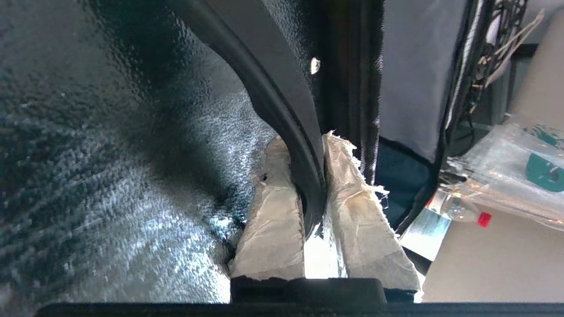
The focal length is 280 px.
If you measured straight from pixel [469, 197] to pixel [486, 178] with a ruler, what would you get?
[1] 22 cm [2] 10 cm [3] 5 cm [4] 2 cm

3

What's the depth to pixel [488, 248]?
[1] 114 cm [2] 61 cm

2

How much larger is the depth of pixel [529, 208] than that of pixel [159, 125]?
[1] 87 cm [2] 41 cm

2

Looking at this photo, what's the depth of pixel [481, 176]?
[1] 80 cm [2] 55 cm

2

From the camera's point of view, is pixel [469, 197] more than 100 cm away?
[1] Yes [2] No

2

